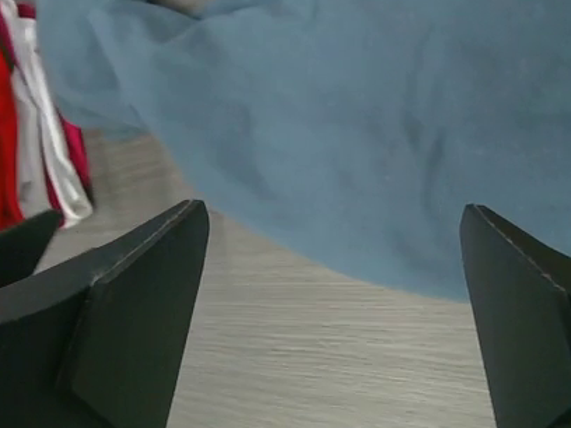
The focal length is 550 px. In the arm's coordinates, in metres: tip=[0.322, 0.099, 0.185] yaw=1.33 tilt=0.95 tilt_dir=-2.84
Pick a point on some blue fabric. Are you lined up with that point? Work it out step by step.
Blue fabric: at (536, 31)
Going straight down, the gripper lands at: (524, 155)
Offset right in the picture: about 0.005 m
Offset up in the picture: about 0.063 m
Picture right, in the arm's axes = (cos(yaw), sin(yaw)) = (cos(1.33), sin(1.33)) = (0.238, 0.971)
Picture up, in the arm's axes = (-sin(yaw), cos(yaw)) = (-0.971, 0.238)
Move = offset right * picture right + offset up * picture up = 0.005 * (0.238, 0.971) + 0.063 * (-0.971, 0.238) = (-0.060, 0.020) m
Target = tip + move = (0.322, 0.099) + (-0.060, 0.020) = (0.262, 0.119) m
Length of the move = sqrt((-0.060)^2 + 0.020^2) = 0.063 m
Lined up (within 0.02 m)? 0.063 >= 0.02, so no
